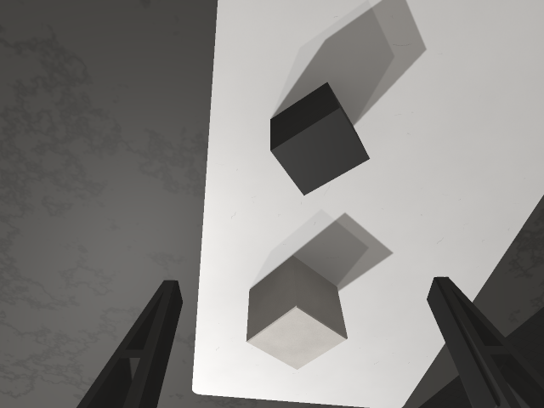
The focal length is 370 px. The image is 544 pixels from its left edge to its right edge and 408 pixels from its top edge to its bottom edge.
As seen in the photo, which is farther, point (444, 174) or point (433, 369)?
point (433, 369)

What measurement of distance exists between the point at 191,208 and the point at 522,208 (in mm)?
255

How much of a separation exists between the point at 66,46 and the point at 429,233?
0.940 feet

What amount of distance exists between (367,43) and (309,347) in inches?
8.68

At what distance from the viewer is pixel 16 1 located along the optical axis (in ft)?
0.675

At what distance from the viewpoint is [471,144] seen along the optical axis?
0.834ft

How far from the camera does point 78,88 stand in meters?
0.233

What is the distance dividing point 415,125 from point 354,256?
4.68 inches

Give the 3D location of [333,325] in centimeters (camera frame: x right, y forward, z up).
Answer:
(4.7, 28.2, -9.3)

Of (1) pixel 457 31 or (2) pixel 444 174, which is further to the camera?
(2) pixel 444 174

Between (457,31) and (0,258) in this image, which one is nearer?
(457,31)

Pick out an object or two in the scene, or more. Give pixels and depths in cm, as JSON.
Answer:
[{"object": "block", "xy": [315, 140], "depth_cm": 20.0}]

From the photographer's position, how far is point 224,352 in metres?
0.382

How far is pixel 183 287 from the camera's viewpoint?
1.085 ft

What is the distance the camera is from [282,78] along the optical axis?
0.752ft

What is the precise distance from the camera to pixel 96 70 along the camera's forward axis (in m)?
0.227

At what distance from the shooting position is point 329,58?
22.3cm

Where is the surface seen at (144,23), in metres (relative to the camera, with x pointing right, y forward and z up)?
(-0.073, 0.212, 0.104)
